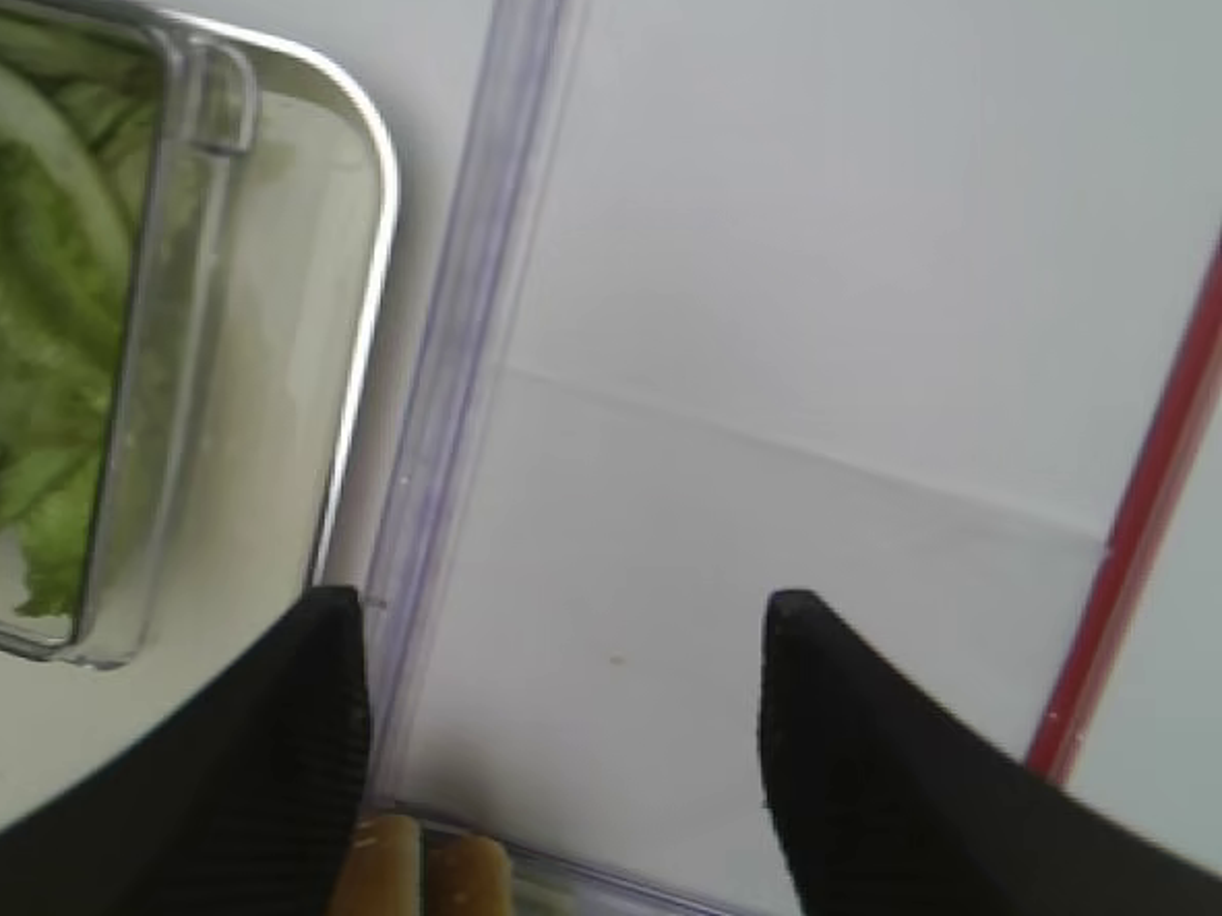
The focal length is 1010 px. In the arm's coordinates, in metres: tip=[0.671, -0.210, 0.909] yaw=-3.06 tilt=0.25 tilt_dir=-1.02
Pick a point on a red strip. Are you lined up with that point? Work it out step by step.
Red strip: pixel (1169, 449)
Where the gripper would land: (621, 437)
Offset right in the image ≈ 0.129 m
Offset up in the image ≈ 0.000 m
Image right, in the arm's axes = (cos(yaw), sin(yaw)) = (cos(-3.06), sin(-3.06)) = (-0.997, -0.082)
Image up, in the arm's axes = (-sin(yaw), cos(yaw)) = (0.082, -0.997)
Move = offset right · image right + offset up · image up = 0.129 · (-0.997, -0.082) + 0.000 · (0.082, -0.997) = (-0.129, -0.011) m
Target = tip + move = (0.671, -0.210) + (-0.129, -0.011) = (0.542, -0.221) m
Length of the move = √((-0.129)² + (-0.011)²) = 0.129 m
Lined up (within 0.02 m)? 0.129 ≥ 0.02, so no
